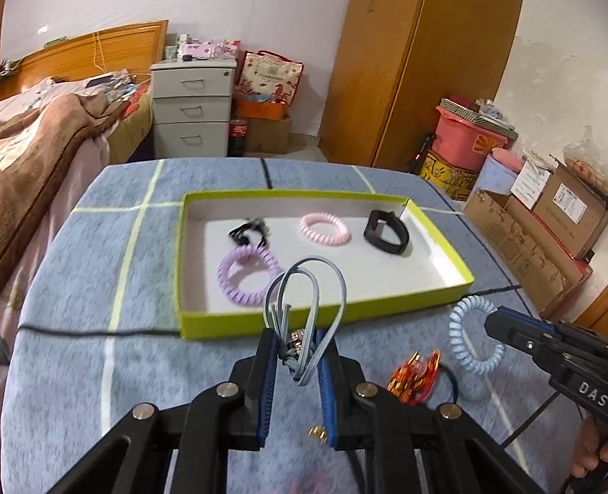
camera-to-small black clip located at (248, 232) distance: 28.1 cm
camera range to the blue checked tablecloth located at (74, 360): 13.6 cm
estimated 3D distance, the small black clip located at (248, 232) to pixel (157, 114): 118.6 cm
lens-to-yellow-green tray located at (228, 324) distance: 17.5 cm
